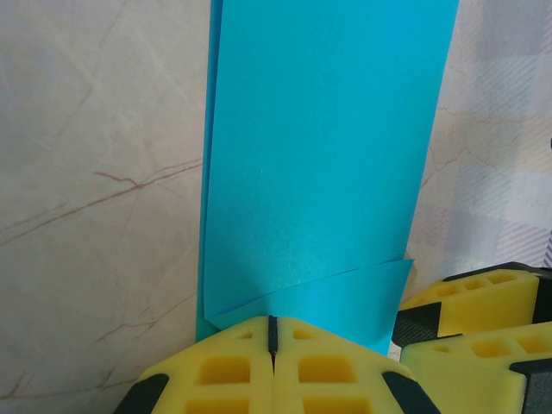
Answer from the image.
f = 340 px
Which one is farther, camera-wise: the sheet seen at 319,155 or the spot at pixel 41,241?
sheet seen at 319,155
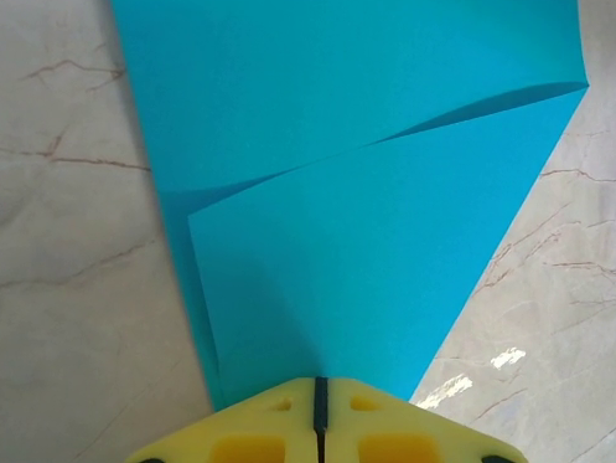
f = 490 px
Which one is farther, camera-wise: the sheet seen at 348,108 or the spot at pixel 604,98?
spot at pixel 604,98
